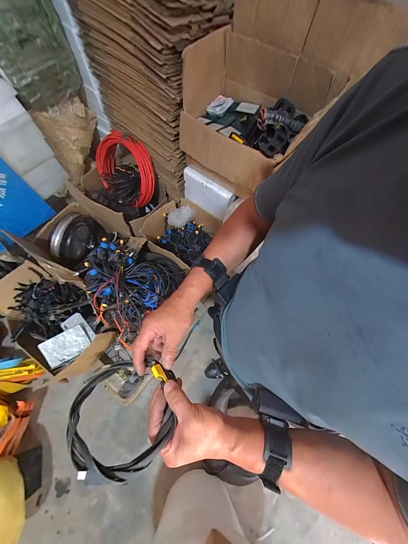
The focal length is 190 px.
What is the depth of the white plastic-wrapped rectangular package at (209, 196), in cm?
102.4
